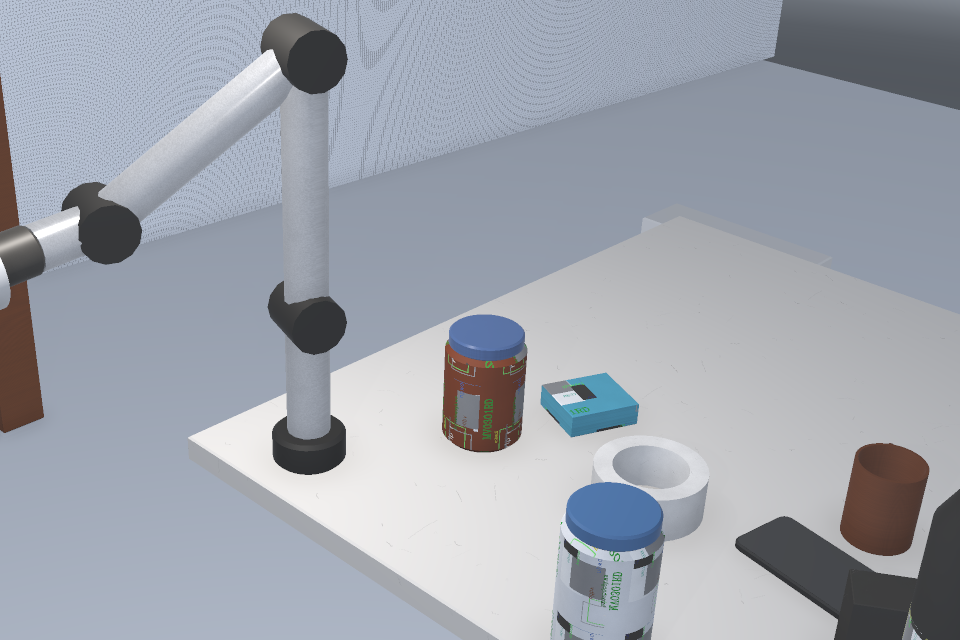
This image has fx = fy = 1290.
Q: What's the range from the camera to the jar located at (484, 383)?
Options: 131 centimeters | 81 centimeters
A: 131 centimeters
Q: Work out how far the spot at (20, 367) is from the mug located at (884, 502).
Options: 221 centimeters | 310 centimeters
A: 221 centimeters
Q: Find which of the spot at (716, 111) and the mug located at (884, 502) lies farther from the camera.
Options: the mug located at (884, 502) | the spot at (716, 111)
A: the spot at (716, 111)
Q: Let me check the distance from the jar located at (484, 383) to the box located at (589, 404).
Options: 9 centimeters | 25 centimeters | 41 centimeters | 15 centimeters
A: 15 centimeters
Q: Is the box located at (589, 404) less than 60 centimeters out from the lens?
Options: Yes | No
A: No
Q: what is distance of the spot at (430, 575) to the camera
Options: 69 centimeters | 117 centimeters
A: 117 centimeters
